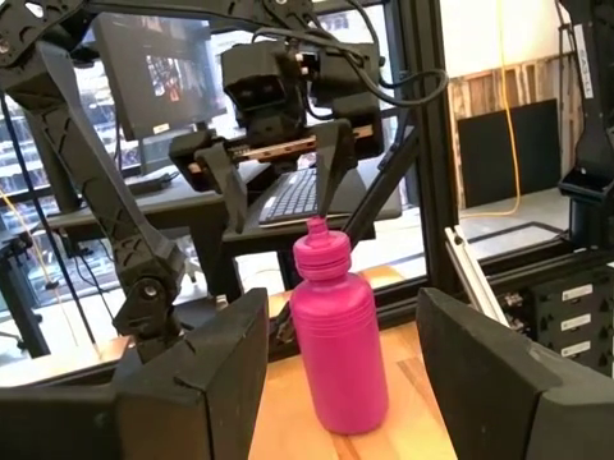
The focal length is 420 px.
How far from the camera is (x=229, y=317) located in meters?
0.085

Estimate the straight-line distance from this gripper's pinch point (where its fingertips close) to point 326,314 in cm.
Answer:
23.2

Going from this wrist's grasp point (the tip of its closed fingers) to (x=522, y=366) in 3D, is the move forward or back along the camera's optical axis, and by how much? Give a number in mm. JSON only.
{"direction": "back", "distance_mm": 45}

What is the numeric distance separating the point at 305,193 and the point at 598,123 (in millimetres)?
527

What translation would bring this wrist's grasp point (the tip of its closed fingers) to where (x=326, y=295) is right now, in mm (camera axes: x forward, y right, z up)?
(234, 8, -34)

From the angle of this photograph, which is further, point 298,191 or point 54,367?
point 298,191

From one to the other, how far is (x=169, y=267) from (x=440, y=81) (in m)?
0.344

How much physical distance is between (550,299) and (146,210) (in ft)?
2.204

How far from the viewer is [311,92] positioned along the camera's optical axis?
436mm

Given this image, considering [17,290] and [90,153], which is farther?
[17,290]

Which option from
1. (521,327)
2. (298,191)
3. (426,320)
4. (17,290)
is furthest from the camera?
(17,290)

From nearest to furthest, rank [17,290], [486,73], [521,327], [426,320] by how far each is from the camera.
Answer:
[426,320], [521,327], [17,290], [486,73]

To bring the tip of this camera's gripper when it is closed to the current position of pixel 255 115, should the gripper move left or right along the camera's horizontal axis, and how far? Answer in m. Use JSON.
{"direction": "left", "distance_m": 0.055}

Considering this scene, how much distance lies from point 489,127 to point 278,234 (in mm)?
2332

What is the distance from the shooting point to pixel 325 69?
419mm

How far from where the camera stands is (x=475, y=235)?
7.701 ft

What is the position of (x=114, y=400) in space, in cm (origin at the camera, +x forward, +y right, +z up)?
(3.7, -1.8, -1.6)

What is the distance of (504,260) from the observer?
1.789 feet

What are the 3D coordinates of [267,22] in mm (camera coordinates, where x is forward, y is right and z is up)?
(395, -37, 198)

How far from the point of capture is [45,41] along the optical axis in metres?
0.371

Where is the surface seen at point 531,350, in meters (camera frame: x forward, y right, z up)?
(0.070, 0.038, -0.021)

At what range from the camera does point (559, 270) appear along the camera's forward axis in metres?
0.515

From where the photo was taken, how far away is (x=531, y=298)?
0.511 m

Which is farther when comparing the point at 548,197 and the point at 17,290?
the point at 548,197

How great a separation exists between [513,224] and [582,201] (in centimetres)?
204.9

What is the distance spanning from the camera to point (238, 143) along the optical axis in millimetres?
377

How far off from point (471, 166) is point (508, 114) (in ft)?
1.238
